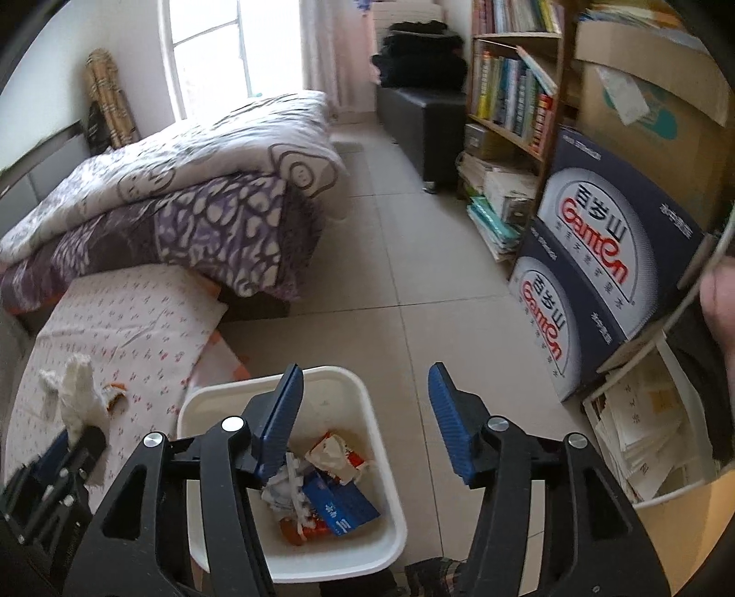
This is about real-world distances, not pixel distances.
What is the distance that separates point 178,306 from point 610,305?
733 mm

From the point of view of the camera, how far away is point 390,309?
27.63 inches

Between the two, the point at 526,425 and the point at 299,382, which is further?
the point at 526,425

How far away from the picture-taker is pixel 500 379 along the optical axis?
558 millimetres

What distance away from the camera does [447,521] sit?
37.6 cm

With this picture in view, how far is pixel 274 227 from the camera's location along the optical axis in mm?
478

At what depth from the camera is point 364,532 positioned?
34.8cm

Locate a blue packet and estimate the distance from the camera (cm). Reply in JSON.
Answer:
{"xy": [340, 503], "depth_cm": 35.1}

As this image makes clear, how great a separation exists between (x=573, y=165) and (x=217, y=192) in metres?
0.679

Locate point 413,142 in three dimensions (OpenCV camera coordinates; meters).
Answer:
(0.195, -0.671, 1.059)

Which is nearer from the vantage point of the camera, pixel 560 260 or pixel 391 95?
pixel 560 260

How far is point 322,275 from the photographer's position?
0.794 metres

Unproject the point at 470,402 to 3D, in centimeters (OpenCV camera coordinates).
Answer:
(3.5, 3.5, 8.8)

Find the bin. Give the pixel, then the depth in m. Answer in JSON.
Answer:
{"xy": [367, 400], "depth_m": 0.276}

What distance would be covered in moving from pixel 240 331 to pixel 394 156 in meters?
1.237

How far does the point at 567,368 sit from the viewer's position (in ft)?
1.574

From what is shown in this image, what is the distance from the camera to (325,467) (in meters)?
0.377

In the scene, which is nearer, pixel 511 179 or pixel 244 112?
pixel 511 179

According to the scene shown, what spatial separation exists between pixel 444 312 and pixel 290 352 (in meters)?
0.384
